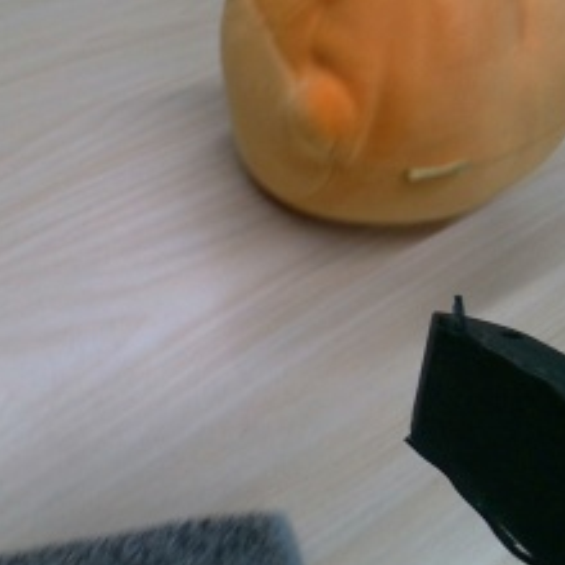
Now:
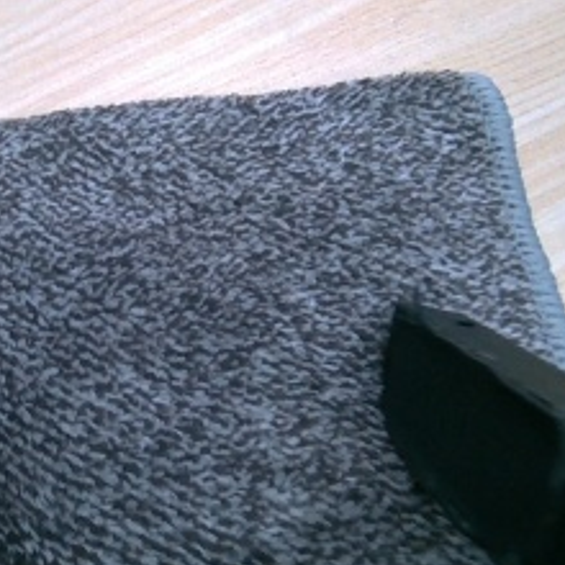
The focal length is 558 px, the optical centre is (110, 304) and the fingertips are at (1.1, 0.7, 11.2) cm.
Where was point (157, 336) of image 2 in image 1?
out of view
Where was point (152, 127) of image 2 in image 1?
out of view
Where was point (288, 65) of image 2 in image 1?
[160, 481]
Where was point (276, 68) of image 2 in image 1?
[151, 483]
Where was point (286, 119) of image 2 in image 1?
[146, 562]
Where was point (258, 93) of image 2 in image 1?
[127, 534]
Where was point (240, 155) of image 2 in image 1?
out of view
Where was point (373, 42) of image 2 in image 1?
[223, 456]
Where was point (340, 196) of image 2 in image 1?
out of view
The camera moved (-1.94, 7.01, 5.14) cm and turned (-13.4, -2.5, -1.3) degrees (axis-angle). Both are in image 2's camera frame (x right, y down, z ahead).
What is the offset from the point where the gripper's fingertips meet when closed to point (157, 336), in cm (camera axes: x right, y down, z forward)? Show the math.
In image 1: out of view, so can't triangulate
Depth by eye ≈ 9.6 cm
Right of the camera = (x − centre x) × depth ÷ focal length = (157 − 110) × 9.6 ÷ 558 = 0.8 cm
Down from the camera = (y − centre y) × depth ÷ focal length = (336 − 304) × 9.6 ÷ 558 = 0.6 cm
From the fingertips = (right, down, depth) − fingertips = (0.8, 0.6, 9.6) − (1.1, 0.7, 11.2) = (-0.3, -0.1, -1.6) cm
Between the fingers? yes
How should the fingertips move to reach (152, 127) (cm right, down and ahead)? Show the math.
In image 1: out of view, so can't triangulate
Depth by eye ≈ 11.5 cm
Right of the camera = (x − centre x) × depth ÷ focal length = (152 − 110) × 11.5 ÷ 558 = 0.9 cm
Down from the camera = (y − centre y) × depth ÷ focal length = (127 − 304) × 11.5 ÷ 558 = -3.6 cm
From the fingertips = (right, down, depth) − fingertips = (0.9, -3.6, 11.5) − (1.1, 0.7, 11.2) = (-0.2, -4.3, 0.3) cm
Between the fingers? no
